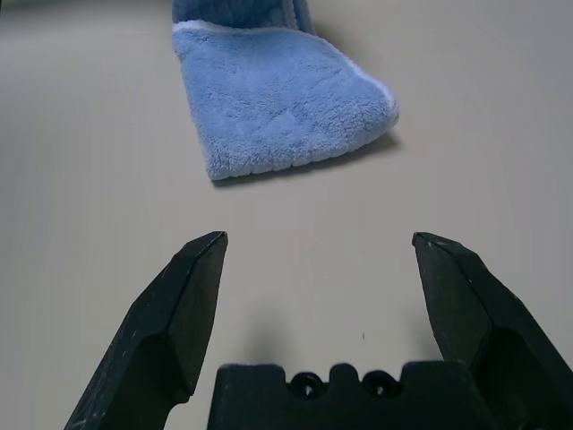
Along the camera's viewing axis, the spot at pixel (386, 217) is 7.8 in out.
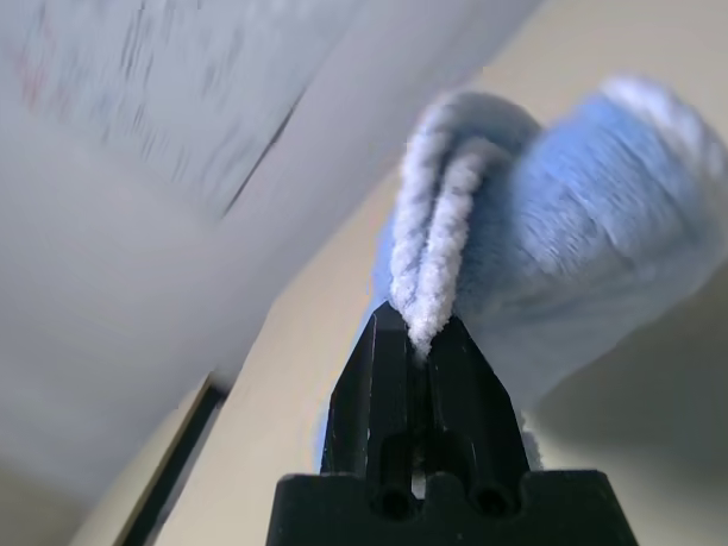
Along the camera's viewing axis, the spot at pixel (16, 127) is 49.0 in out.
